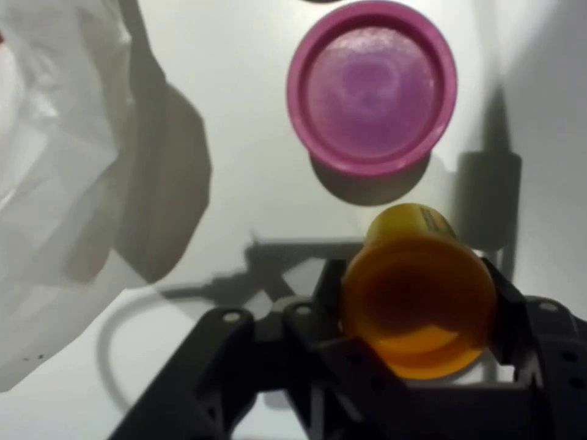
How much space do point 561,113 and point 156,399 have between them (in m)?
0.176

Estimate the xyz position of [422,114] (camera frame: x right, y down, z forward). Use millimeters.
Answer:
(39, -32, 134)

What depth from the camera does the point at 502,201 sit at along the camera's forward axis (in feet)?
0.602

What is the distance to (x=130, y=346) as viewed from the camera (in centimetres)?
22.6

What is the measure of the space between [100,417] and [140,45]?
0.183 metres

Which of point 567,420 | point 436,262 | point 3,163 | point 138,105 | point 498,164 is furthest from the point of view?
point 138,105

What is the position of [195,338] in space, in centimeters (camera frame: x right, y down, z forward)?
(-2.4, 2.9, 11.2)

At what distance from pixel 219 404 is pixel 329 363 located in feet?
0.077

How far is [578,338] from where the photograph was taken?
10.2cm

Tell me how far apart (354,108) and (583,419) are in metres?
0.098

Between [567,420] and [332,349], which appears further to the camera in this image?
[332,349]

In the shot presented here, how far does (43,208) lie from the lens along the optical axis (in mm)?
155

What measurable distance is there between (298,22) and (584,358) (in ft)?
0.511

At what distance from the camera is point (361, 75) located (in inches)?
5.31

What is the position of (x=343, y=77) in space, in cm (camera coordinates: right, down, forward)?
(1.5, -4.3, 13.6)

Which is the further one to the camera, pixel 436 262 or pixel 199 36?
pixel 199 36

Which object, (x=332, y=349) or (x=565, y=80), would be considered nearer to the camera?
(x=332, y=349)

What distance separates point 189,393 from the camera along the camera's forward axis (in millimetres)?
92

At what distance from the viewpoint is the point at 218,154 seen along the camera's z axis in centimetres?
20.0

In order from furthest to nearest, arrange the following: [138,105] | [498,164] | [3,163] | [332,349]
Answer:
[138,105] > [498,164] > [3,163] > [332,349]

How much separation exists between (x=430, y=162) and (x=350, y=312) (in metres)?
0.083

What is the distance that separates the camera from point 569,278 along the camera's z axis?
184mm

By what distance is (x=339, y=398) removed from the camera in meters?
0.088
